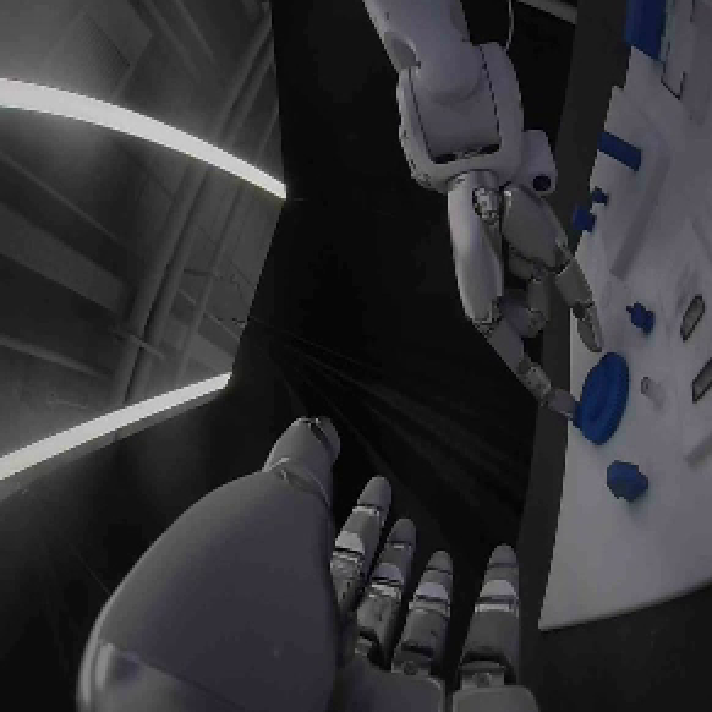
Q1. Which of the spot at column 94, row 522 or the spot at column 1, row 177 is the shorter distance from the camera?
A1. spot at column 94, row 522

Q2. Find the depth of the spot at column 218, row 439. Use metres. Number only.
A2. 0.91

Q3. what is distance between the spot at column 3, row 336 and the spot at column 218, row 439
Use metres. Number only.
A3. 1.65

